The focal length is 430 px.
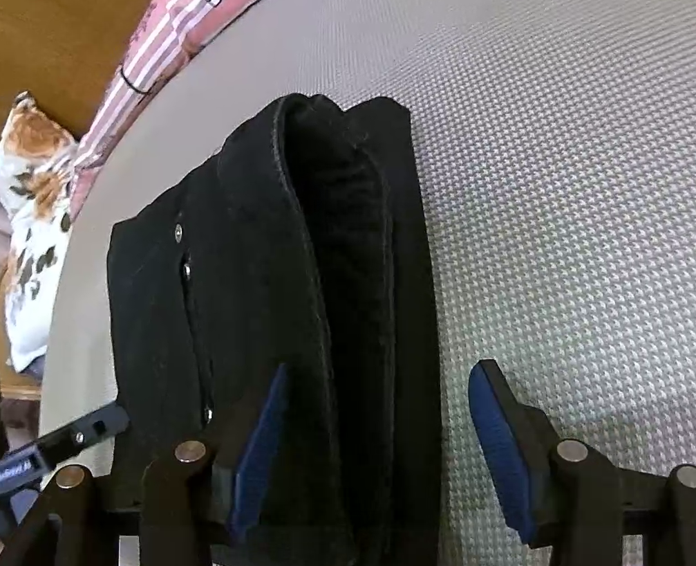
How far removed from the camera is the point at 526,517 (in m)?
0.065

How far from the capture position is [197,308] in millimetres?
179

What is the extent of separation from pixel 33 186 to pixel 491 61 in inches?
42.18

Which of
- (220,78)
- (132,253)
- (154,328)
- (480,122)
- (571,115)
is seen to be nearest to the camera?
(571,115)

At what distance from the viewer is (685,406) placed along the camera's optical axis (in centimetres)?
8.1

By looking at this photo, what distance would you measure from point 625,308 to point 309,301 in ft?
0.298

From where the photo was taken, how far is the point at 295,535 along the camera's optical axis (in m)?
0.118

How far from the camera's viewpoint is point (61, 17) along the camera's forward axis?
53.0 cm

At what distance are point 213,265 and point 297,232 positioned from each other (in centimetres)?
5.6

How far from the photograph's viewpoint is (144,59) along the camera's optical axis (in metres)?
0.458

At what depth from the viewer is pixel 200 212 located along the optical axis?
0.589 feet

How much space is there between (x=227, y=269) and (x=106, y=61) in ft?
2.532

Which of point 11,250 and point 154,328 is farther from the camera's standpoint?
point 11,250

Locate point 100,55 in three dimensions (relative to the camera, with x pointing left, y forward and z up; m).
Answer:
(0.485, 0.631, 0.424)

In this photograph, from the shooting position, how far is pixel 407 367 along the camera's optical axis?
5.28 inches

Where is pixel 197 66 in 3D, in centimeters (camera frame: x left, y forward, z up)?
(18.6, 44.2, 25.6)

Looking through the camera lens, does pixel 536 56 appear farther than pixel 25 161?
No

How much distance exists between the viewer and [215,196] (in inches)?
6.65

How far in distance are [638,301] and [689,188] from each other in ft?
0.126

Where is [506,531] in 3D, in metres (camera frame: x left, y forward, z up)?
(-0.044, 0.103, -0.073)

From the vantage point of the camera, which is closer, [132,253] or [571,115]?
[571,115]

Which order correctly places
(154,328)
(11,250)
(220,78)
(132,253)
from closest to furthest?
(154,328)
(132,253)
(220,78)
(11,250)

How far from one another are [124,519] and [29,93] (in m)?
1.019
